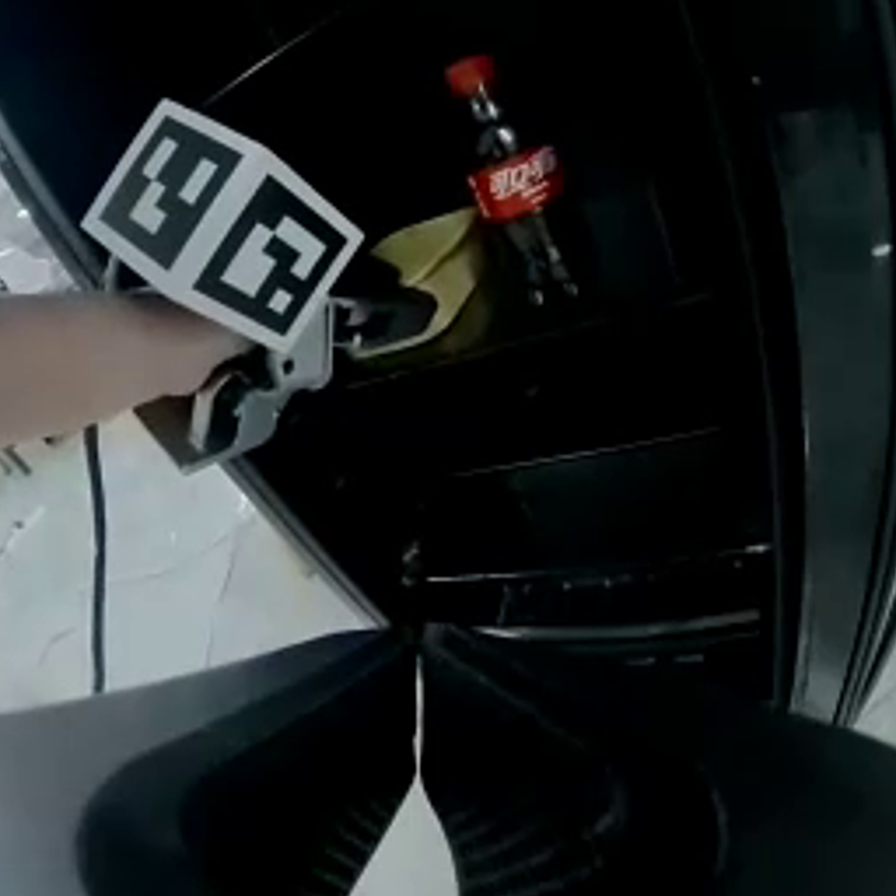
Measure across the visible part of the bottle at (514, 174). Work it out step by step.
Physical size ≈ 15.1 cm
Edges: (487, 56), (545, 305)
Size in the image = √((545 − 487)² + (305 − 56)²) = 256 px
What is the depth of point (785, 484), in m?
0.225
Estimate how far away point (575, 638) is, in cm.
47.0
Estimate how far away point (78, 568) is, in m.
1.206
